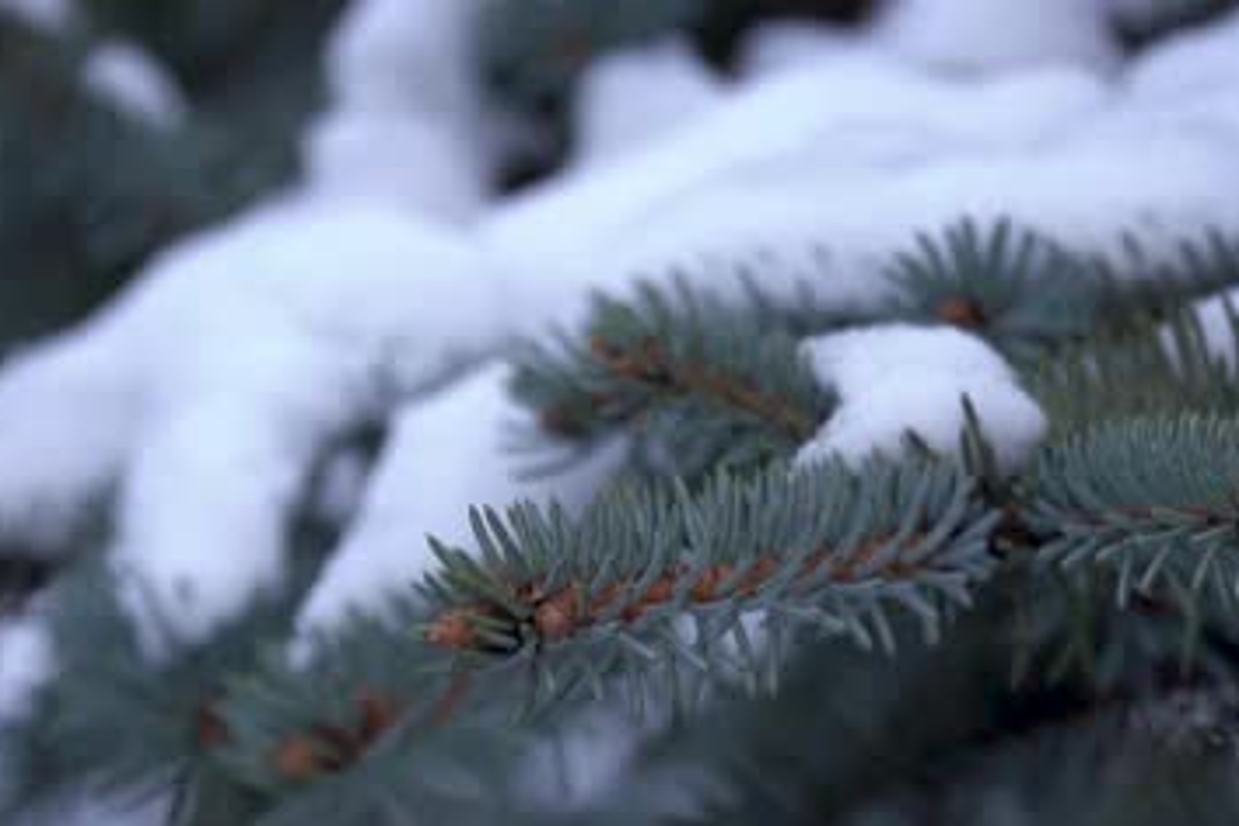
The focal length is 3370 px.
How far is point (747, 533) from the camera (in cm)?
55.0
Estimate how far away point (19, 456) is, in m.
0.803
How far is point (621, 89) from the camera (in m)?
0.852
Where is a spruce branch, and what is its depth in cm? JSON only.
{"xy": [712, 572], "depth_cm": 54.5}
